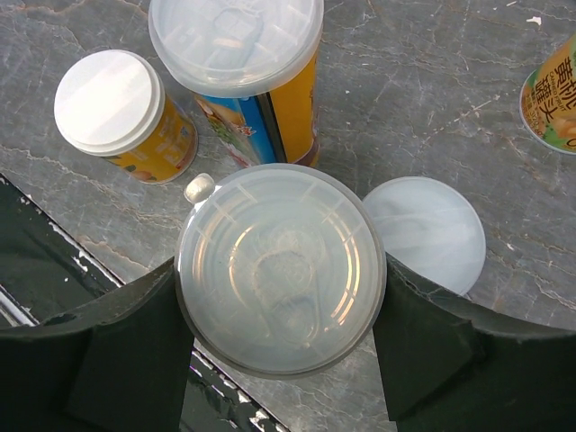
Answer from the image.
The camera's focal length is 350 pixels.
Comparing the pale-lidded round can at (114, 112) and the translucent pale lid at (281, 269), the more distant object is the pale-lidded round can.
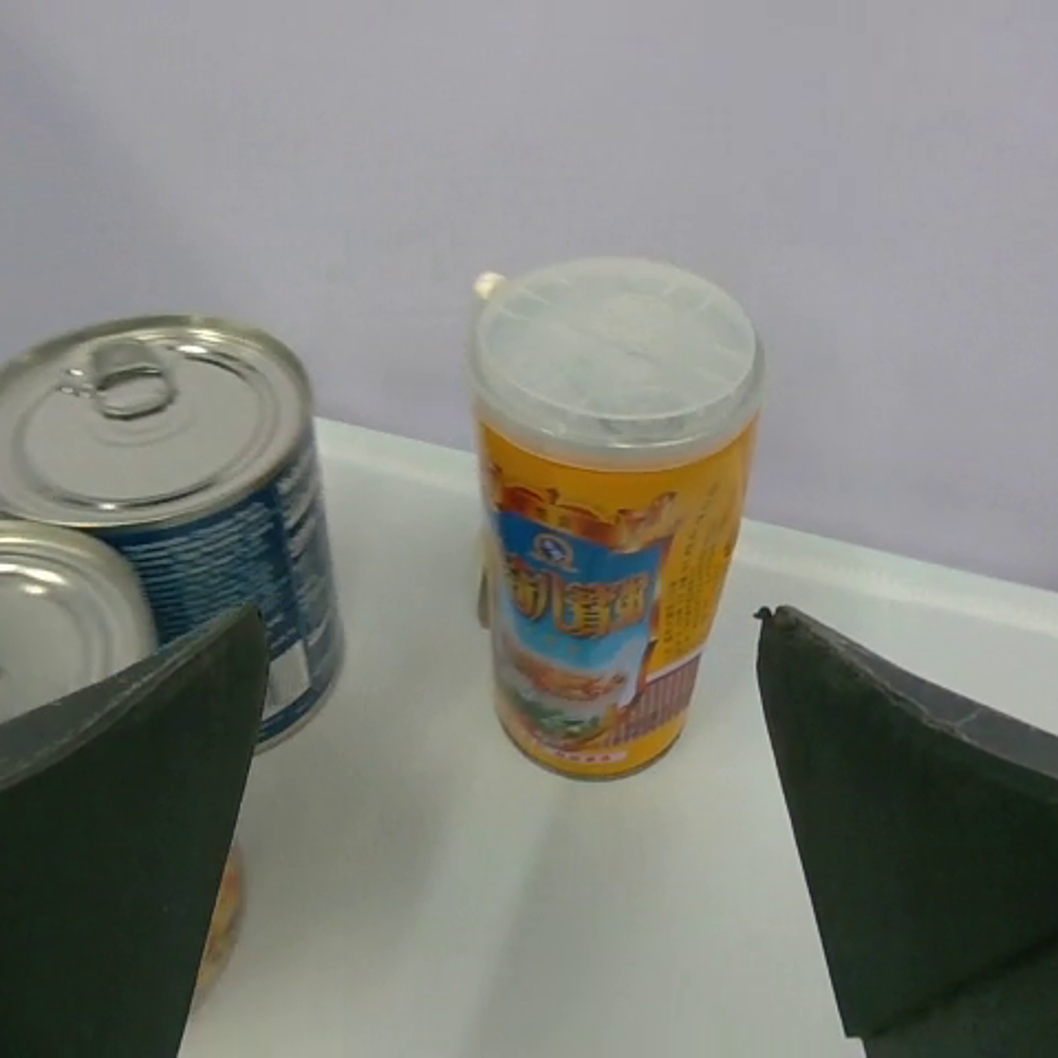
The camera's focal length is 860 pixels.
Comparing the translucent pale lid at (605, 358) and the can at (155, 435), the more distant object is the can.
